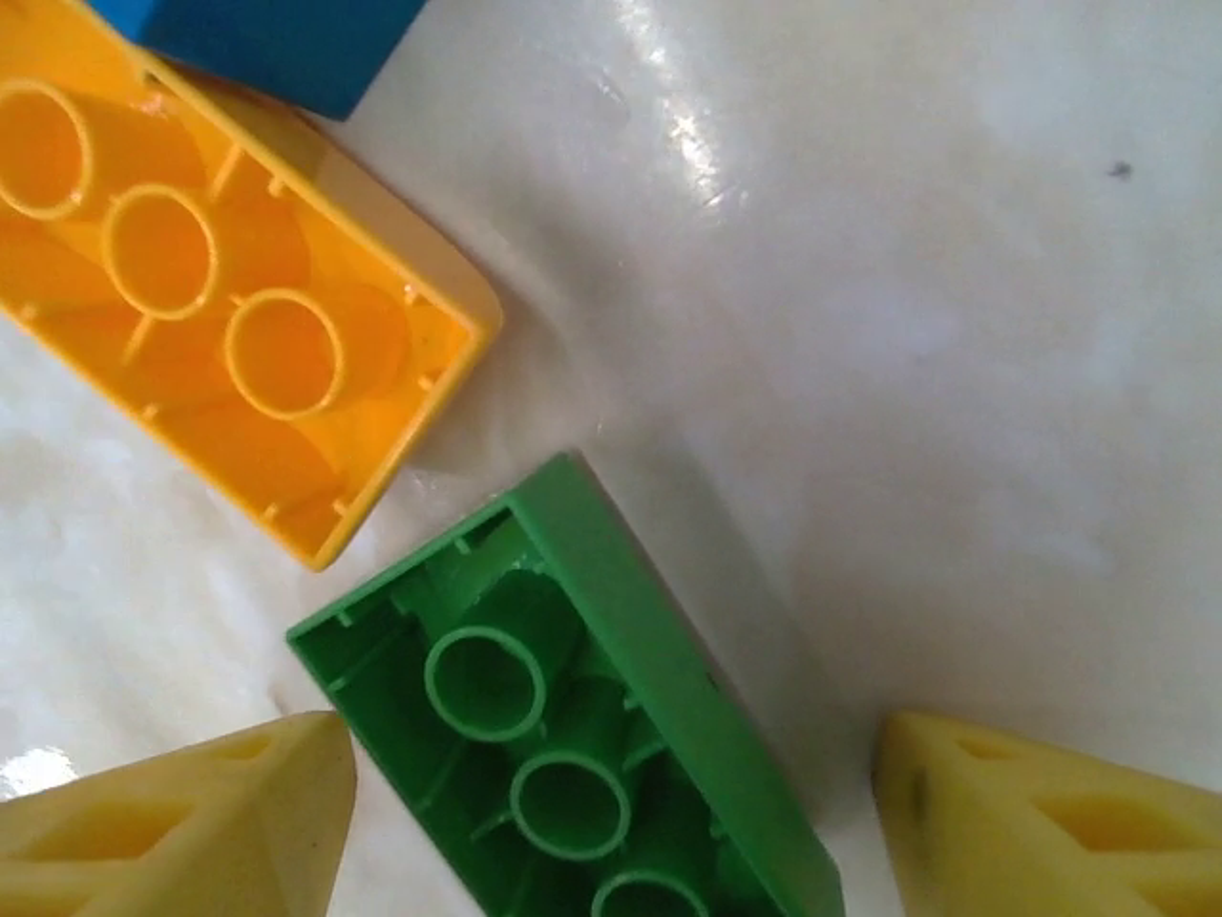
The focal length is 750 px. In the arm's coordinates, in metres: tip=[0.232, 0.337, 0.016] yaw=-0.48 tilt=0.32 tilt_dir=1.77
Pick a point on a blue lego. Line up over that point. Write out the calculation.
Blue lego: pixel (308, 52)
Where the gripper would land: (616, 750)
Offset right in the image ≈ -0.030 m
Offset up in the image ≈ 0.079 m
Image right, in the arm's axes = (cos(yaw), sin(yaw)) = (cos(-0.48), sin(-0.48)) = (0.887, -0.462)
Image up, in the arm's axes = (-sin(yaw), cos(yaw)) = (0.462, 0.887)
Move = offset right · image right + offset up · image up = -0.030 · (0.887, -0.462) + 0.079 · (0.462, 0.887) = (0.010, 0.084) m
Target = tip + move = (0.232, 0.337) + (0.010, 0.084) = (0.242, 0.421) m
Distance to move = √(0.010² + 0.084²) = 0.085 m
Lined up before the move (within 0.02 m)? 0.085 ≥ 0.02, so no
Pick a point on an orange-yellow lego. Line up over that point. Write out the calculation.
Orange-yellow lego: pixel (243, 377)
Where the gripper would land: (616, 750)
Offset right in the image ≈ -0.035 m
Offset up in the image ≈ 0.047 m
Image right, in the arm's axes = (cos(yaw), sin(yaw)) = (cos(-0.48), sin(-0.48)) = (0.887, -0.462)
Image up, in the arm's axes = (-sin(yaw), cos(yaw)) = (0.462, 0.887)
Move = offset right · image right + offset up · image up = -0.035 · (0.887, -0.462) + 0.047 · (0.462, 0.887) = (-0.009, 0.058) m
Target = tip + move = (0.232, 0.337) + (-0.009, 0.058) = (0.223, 0.395) m
Distance to move = √((-0.009)² + 0.058²) = 0.059 m
Lined up before the move (within 0.02 m)? 0.059 ≥ 0.02, so no
